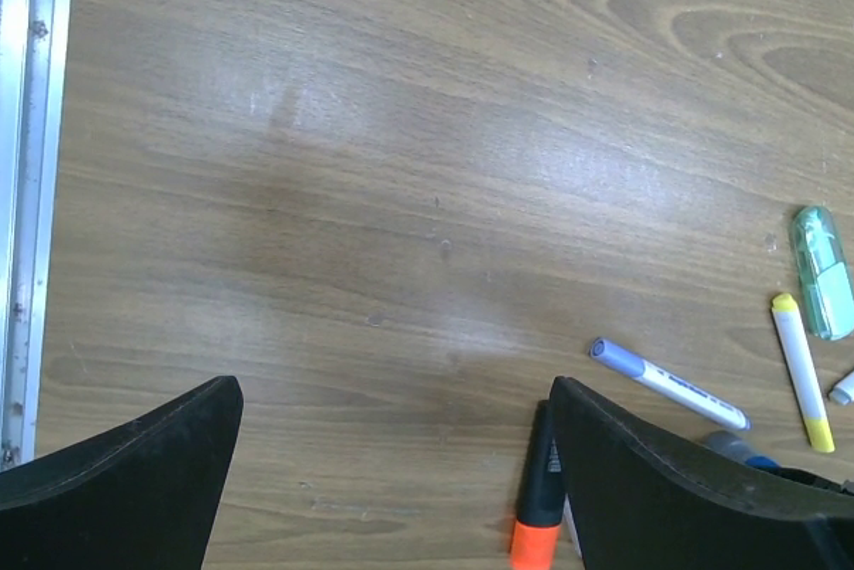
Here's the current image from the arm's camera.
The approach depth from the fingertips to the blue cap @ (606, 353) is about 9.8 cm.
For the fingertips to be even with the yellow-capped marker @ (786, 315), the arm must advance 12.8 cm.
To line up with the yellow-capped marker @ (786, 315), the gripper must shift right.
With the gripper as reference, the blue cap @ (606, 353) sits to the right.
